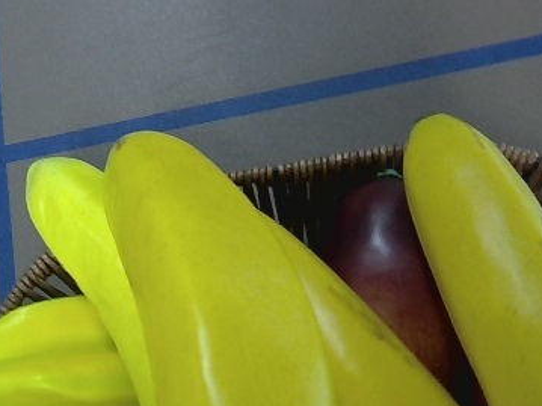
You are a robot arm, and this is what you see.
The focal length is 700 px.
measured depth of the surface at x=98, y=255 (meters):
0.214
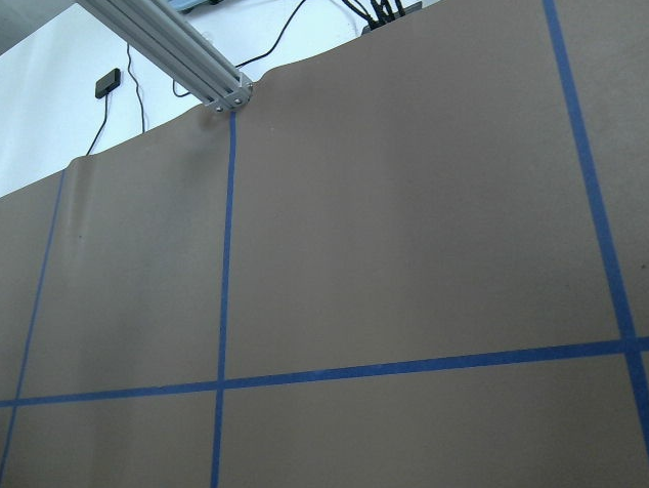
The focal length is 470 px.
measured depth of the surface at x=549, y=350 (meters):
0.377
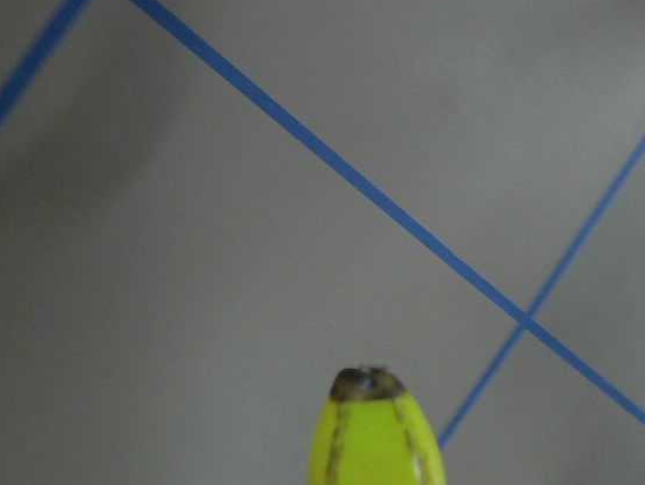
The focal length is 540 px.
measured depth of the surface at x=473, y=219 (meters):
0.391
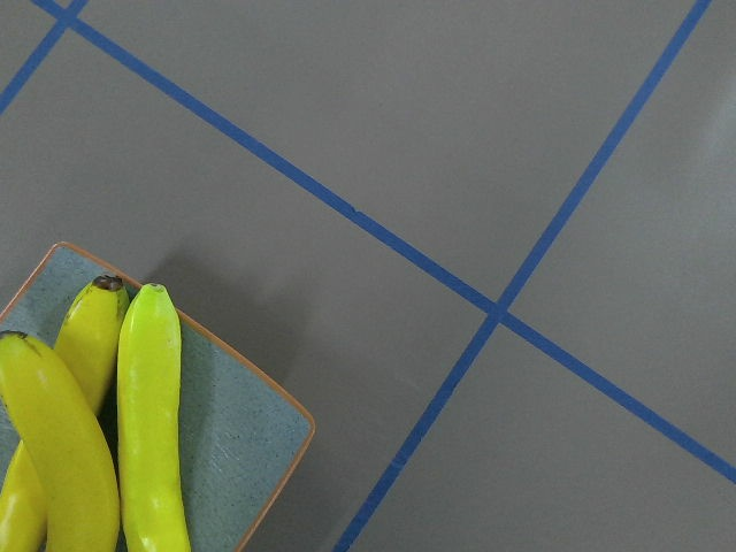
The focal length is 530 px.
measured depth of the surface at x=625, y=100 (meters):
0.422
